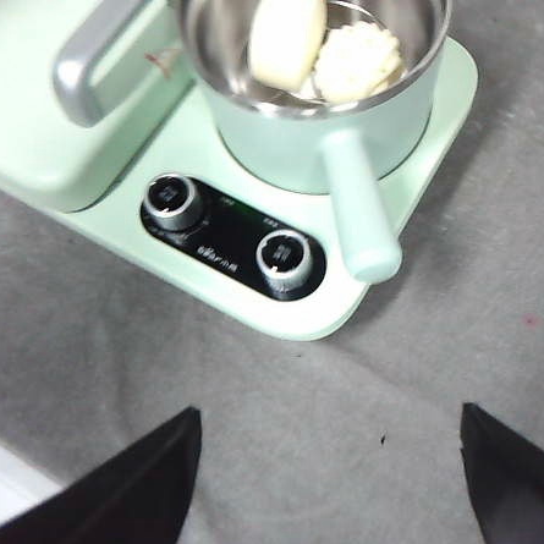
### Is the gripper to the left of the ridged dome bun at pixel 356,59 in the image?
yes

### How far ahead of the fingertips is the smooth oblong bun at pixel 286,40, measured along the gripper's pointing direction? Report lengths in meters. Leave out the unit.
0.250

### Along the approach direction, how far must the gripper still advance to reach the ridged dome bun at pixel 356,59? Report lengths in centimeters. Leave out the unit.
24.9

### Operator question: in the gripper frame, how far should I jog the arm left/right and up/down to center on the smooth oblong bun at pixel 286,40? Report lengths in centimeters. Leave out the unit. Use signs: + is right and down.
-2.6, -9.2

